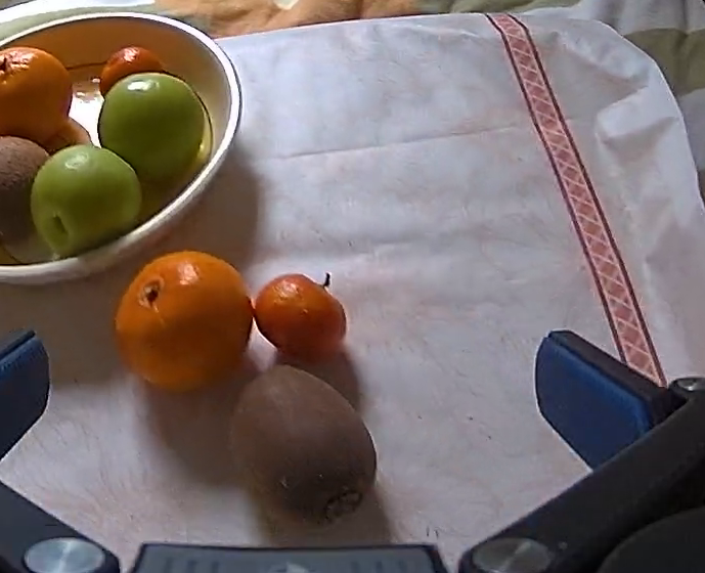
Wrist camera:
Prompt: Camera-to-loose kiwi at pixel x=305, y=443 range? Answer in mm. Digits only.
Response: 275

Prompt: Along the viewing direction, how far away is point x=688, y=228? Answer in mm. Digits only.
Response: 319

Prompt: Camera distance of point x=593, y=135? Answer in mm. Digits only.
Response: 403

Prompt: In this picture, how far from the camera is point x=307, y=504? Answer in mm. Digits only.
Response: 270

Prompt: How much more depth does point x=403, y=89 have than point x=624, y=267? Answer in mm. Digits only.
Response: 79

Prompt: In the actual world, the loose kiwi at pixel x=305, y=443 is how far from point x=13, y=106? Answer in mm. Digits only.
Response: 246

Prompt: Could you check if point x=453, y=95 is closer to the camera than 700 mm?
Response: Yes.

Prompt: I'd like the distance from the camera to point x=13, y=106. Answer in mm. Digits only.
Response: 376

